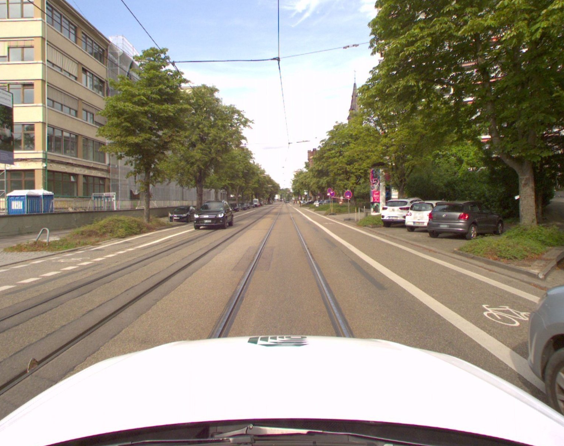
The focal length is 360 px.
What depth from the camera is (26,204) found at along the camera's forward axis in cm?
1896

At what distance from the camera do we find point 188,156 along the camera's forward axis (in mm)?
32146

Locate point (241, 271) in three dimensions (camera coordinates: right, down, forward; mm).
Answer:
(-855, 1015, 7757)

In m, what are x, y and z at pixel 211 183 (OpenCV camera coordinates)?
(-9.12, -5.16, 46.06)

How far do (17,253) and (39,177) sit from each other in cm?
2400

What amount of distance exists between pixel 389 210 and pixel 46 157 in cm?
3034

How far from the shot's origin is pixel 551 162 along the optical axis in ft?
53.6

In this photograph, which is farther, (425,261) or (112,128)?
(112,128)

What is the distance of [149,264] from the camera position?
905 centimetres

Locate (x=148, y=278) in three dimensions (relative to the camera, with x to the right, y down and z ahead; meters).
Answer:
(-2.67, 1.09, 7.19)

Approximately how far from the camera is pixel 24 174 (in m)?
31.8

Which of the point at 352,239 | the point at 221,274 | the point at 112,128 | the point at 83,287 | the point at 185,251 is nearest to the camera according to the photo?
the point at 83,287

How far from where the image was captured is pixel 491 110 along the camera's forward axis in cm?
1428

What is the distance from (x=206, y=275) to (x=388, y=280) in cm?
362

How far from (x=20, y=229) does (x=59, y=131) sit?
22265 millimetres

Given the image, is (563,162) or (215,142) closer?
(563,162)

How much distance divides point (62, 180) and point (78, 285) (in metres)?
33.8

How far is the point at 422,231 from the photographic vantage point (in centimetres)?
1730

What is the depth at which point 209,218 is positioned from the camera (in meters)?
20.5

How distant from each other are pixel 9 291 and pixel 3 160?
13774 millimetres

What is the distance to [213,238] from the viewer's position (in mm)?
14994

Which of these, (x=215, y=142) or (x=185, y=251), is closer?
(x=185, y=251)

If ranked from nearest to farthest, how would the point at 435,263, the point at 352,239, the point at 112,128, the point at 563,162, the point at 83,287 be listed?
the point at 83,287, the point at 435,263, the point at 352,239, the point at 563,162, the point at 112,128
